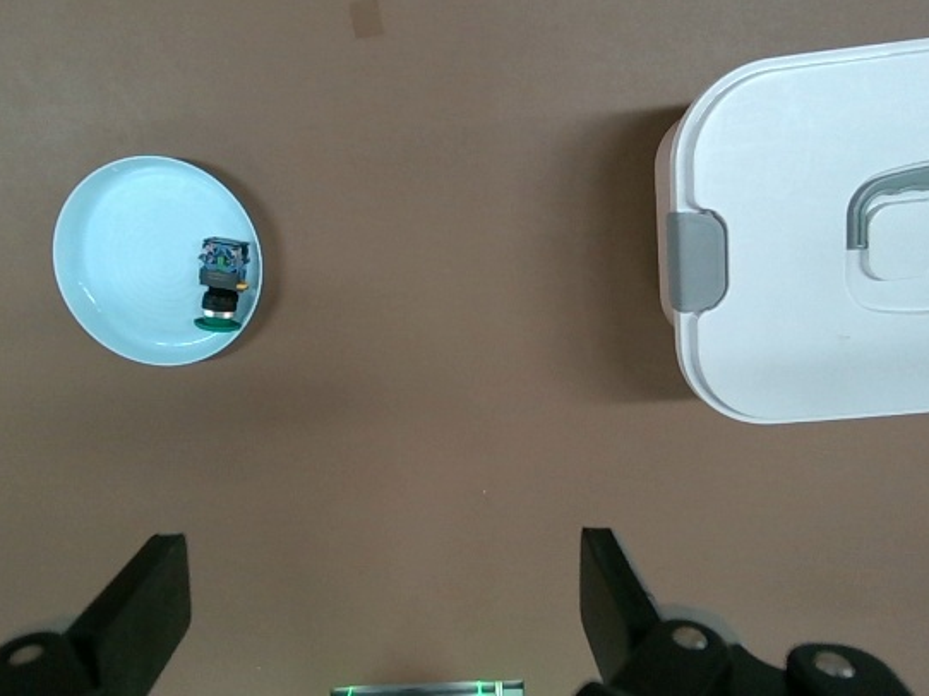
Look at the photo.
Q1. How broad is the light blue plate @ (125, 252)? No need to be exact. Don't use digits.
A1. nineteen centimetres

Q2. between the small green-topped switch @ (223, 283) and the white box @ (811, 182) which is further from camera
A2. the small green-topped switch

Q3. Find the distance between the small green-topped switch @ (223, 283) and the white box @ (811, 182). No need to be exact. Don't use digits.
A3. forty-four centimetres

